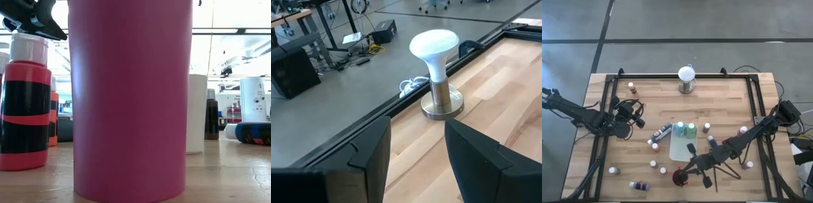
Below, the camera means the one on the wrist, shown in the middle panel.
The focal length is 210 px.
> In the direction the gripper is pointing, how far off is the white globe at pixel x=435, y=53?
10.6 inches
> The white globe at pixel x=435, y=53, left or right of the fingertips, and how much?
Right 2.1 inches
